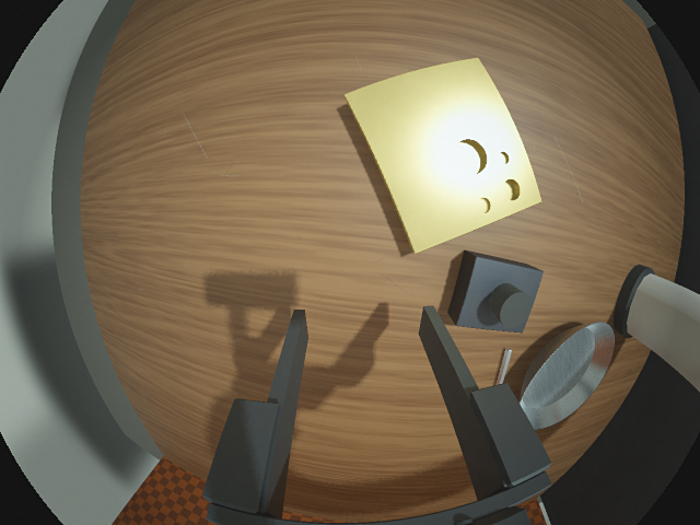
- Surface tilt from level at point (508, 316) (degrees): 1 degree
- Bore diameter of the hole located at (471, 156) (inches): 0.9 inches
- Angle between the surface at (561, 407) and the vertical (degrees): 34 degrees
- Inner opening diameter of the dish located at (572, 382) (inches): 5.3 inches
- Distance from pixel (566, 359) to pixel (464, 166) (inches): 8.7 inches
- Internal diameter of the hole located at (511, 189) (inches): 0.6 inches
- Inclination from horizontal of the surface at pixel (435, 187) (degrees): 0 degrees
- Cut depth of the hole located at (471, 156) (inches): 0.3 inches
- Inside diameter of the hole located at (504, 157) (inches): 0.3 inches
